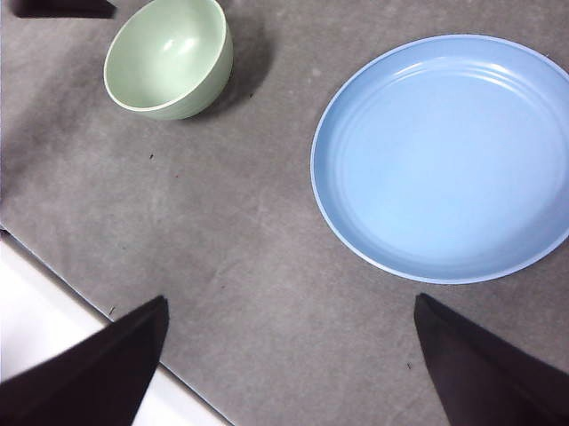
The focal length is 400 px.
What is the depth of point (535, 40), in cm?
32.6
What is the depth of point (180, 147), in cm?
41.0
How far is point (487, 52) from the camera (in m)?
0.32
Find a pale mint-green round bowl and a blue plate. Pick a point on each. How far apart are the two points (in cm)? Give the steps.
Pale mint-green round bowl: pixel (169, 61), depth: about 44.0 cm
Blue plate: pixel (439, 169), depth: about 31.4 cm
Gap across the image: about 28.1 cm
Depth gap = 44.0 - 31.4 = 12.6 cm
Total distance = sqrt(gap across the image^2 + depth gap^2) = sqrt(28.1^2 + 12.6^2) = 30.8 cm
